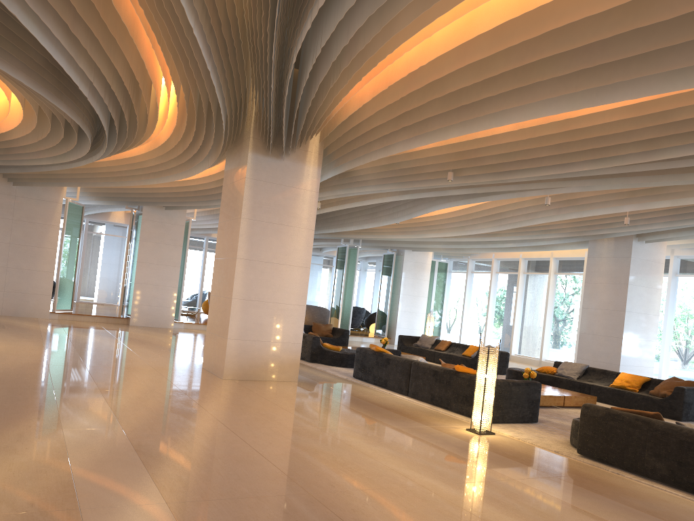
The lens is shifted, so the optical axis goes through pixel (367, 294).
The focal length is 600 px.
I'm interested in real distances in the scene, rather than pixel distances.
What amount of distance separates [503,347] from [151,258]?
470 inches

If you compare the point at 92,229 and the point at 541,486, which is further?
the point at 92,229

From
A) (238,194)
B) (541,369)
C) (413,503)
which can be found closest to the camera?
(413,503)

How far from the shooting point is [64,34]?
5855 mm

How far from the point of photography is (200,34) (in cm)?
531

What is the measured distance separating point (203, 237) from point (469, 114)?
2099 centimetres

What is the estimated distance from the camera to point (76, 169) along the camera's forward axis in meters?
14.5

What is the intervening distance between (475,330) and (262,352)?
14020mm

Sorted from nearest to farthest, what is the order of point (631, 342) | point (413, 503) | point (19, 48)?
point (413, 503), point (19, 48), point (631, 342)

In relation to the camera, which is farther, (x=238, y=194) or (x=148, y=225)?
(x=148, y=225)

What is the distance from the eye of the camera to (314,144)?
32.2 feet

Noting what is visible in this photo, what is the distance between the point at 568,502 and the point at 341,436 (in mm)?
2376

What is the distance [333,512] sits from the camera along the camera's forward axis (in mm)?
3992

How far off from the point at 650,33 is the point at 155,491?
5.10 meters

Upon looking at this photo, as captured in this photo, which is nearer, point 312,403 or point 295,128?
point 312,403

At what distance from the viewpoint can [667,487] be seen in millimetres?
5564

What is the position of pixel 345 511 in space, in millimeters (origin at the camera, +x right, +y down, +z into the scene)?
(-146, 1451, 4029)

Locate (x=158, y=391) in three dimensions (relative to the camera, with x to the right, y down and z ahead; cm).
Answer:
(-265, 122, 762)

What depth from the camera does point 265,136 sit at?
370 inches

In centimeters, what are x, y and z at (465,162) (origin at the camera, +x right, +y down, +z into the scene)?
(153, -206, 934)

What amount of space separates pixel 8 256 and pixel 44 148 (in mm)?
6073

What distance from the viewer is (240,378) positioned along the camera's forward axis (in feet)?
30.7

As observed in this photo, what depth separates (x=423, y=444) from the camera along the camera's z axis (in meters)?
6.32
